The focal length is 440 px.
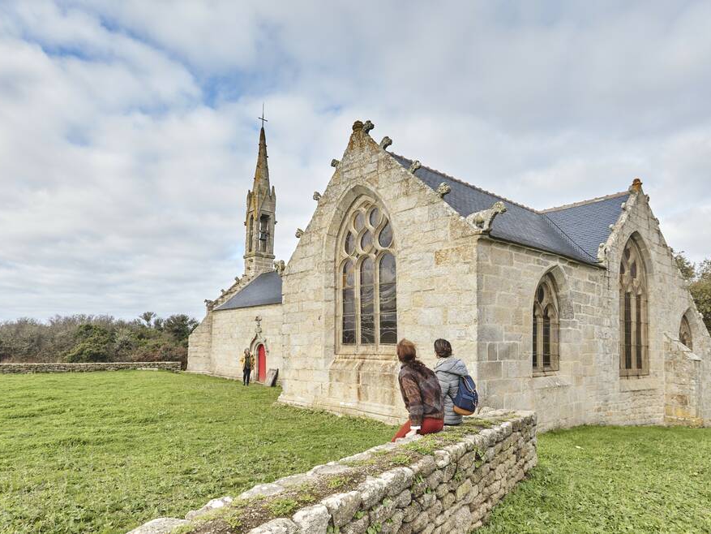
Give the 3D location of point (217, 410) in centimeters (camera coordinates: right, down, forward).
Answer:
(-363, 377, 1170)

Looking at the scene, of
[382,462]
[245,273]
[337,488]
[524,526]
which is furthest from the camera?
[245,273]

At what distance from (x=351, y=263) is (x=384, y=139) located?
3.25 m

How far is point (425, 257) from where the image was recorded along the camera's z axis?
9493 millimetres

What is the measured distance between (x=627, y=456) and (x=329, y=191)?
8925 millimetres

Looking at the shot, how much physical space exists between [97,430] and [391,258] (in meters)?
7.12

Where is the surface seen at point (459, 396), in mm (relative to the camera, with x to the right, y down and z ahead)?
(1286, 1599, 5460)

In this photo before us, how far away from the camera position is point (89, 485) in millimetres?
5559

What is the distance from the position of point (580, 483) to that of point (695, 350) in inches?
506

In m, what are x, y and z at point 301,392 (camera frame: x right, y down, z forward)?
(-1.46, 3.41, 12.06)

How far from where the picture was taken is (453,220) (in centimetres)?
907

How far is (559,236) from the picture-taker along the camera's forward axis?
13.4 meters

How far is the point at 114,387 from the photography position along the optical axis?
1694cm

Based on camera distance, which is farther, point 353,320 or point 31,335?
point 31,335

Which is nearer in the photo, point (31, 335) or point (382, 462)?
point (382, 462)

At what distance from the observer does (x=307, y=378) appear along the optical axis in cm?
1196

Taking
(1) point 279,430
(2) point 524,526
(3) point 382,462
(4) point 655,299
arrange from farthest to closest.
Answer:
(4) point 655,299 > (1) point 279,430 > (2) point 524,526 > (3) point 382,462

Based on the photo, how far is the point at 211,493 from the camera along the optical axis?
17.2ft

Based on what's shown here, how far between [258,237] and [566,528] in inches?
1092

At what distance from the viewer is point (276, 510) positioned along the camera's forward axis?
2797mm

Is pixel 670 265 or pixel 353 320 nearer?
pixel 353 320

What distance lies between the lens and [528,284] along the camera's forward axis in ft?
31.7

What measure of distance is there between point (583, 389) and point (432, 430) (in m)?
7.55
